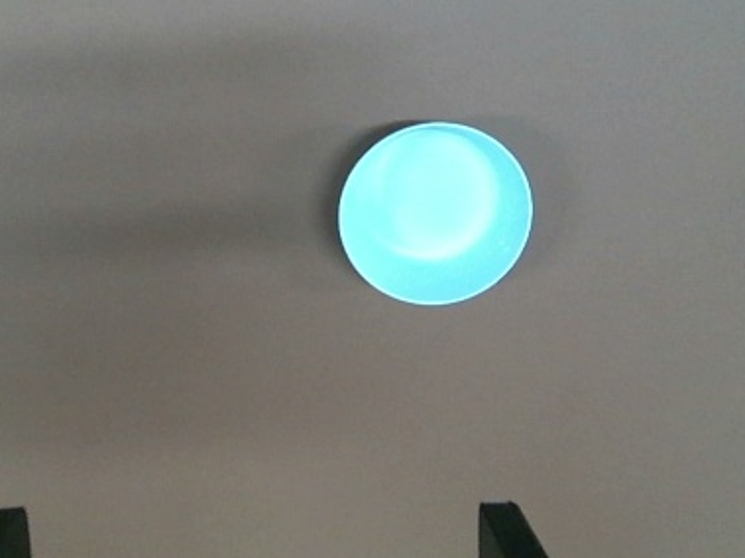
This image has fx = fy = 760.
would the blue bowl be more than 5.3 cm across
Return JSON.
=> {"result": true}
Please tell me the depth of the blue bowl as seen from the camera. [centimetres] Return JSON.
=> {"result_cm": 51.9}
